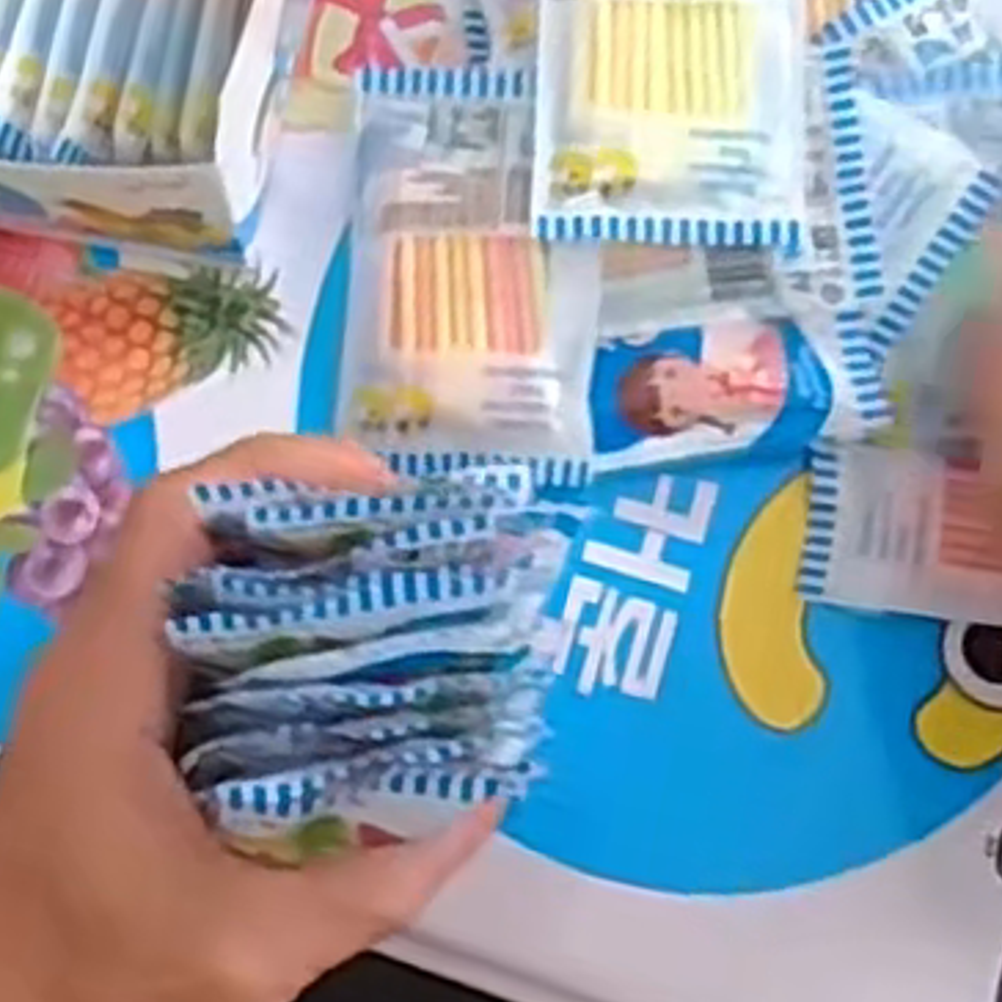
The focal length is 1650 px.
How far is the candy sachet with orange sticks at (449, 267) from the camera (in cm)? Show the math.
Endpoints: (492, 68), (460, 451)
True size ≈ 9.6 cm
Size in the image = √((492 - 460)² + (451 - 68)²) = 384 px
Distance = focal length · true size / size in the image = 1650 · 9.6 / 384 = 41.2 cm
